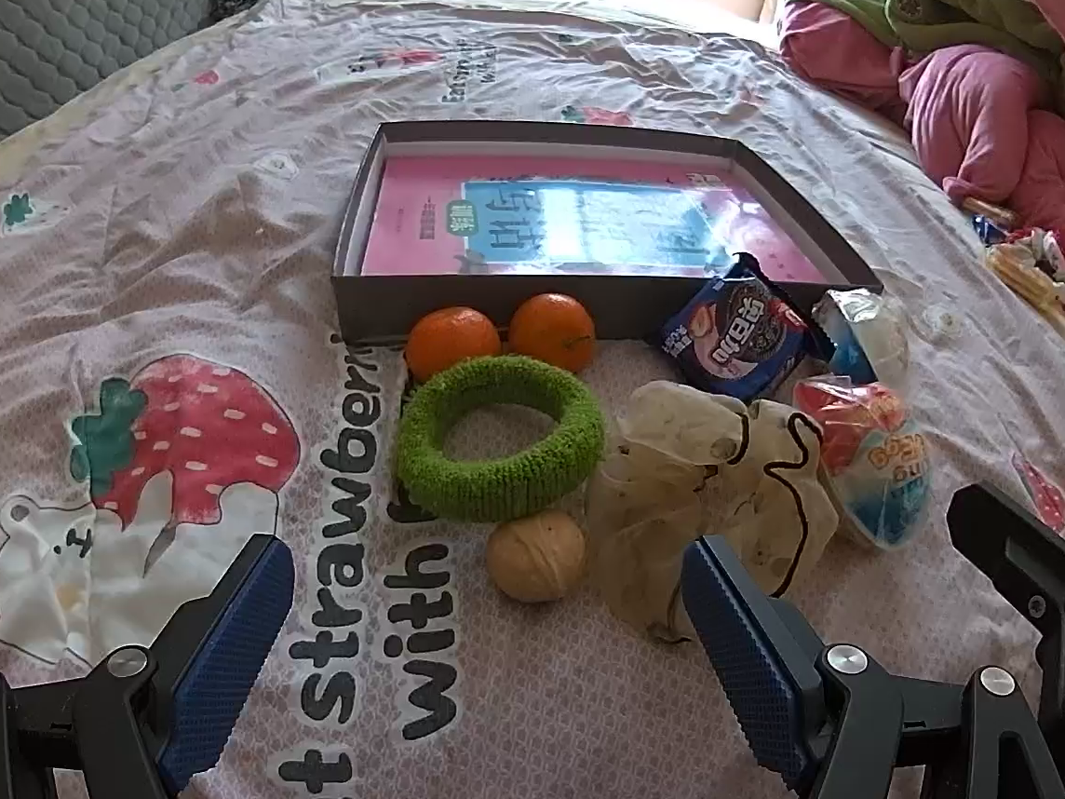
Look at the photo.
Of the pink book at pixel (428, 215) and the shallow grey box at pixel (354, 299), which one is farther from the camera?
I'd go with the pink book.
What is the distance between the camera and the bed at pixel (130, 141) (meters)?
Estimated at 0.437 metres.
I want the one farther from the camera, the blue snack packet at pixel (740, 336) or the wrapped toy egg at pixel (880, 485).
My answer is the blue snack packet.
Let's figure out how wide the walnut at pixel (535, 555) is. Report lengths in meters.
Something like 0.033 metres.
